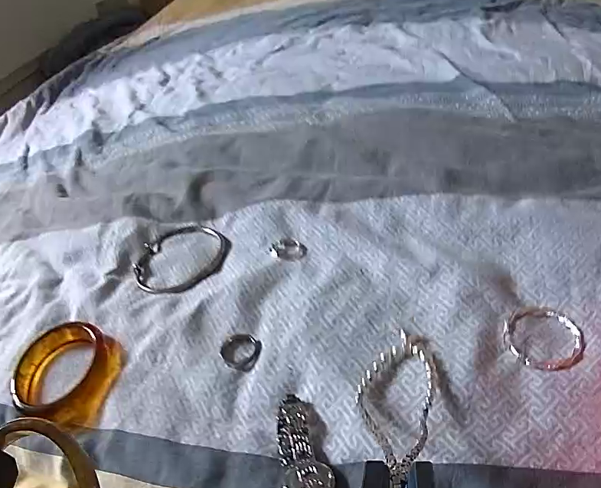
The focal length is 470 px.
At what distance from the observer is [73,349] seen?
283 millimetres

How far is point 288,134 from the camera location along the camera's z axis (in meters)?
0.441

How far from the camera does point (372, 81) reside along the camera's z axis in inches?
20.79

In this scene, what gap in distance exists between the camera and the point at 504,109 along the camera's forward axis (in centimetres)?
39.7

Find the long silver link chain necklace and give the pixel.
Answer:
(396, 399)

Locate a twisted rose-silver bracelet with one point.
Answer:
(542, 338)

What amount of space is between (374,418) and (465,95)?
1.184ft

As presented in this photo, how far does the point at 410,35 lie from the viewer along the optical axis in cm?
67.2

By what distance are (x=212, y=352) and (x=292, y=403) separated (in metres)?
0.062

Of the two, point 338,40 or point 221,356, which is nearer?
point 221,356

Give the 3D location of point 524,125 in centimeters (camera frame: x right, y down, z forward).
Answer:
(18.2, -10.9, 36.2)

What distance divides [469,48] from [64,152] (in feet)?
1.898

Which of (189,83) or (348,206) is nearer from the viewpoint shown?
(348,206)

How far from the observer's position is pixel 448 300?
23.0 cm

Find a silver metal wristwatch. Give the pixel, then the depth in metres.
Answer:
(305, 461), 0.187 metres

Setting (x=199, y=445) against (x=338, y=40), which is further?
(x=338, y=40)

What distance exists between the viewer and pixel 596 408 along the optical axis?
0.163 m

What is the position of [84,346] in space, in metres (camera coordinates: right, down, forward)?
(-0.144, 0.058, 0.282)

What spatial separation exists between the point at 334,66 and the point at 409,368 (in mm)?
501

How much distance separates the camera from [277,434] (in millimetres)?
203
